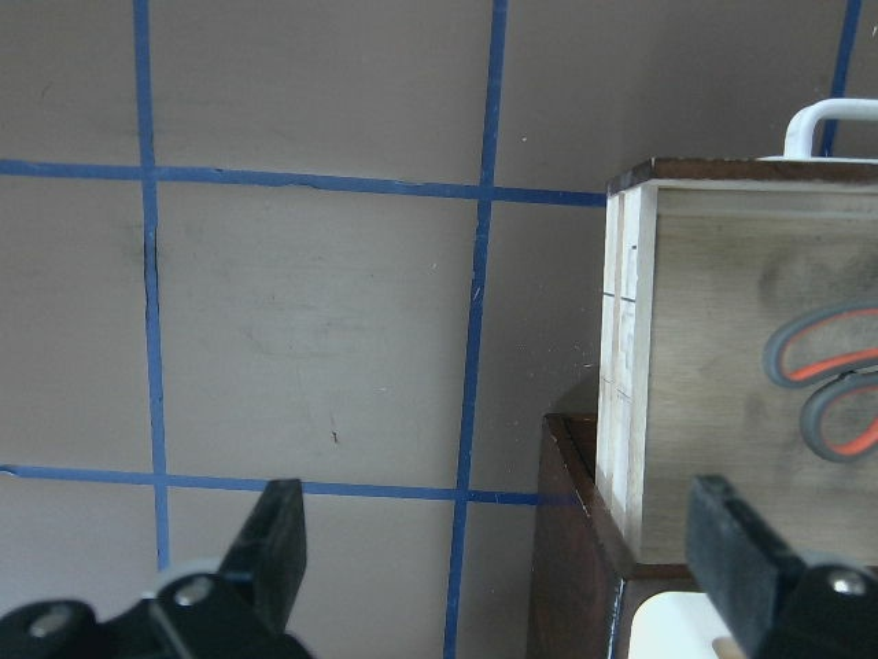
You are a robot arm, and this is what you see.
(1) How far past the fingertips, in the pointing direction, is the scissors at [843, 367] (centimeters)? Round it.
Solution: Approx. 21 centimeters.
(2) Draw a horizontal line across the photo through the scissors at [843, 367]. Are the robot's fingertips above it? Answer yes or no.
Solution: No.
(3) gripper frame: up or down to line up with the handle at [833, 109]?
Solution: It's up.
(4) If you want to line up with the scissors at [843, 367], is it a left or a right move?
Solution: Going by the photo, right.
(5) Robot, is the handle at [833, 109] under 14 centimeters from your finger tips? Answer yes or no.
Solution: No
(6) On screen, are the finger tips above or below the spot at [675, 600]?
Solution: In the image, the finger tips are above the spot at [675, 600].
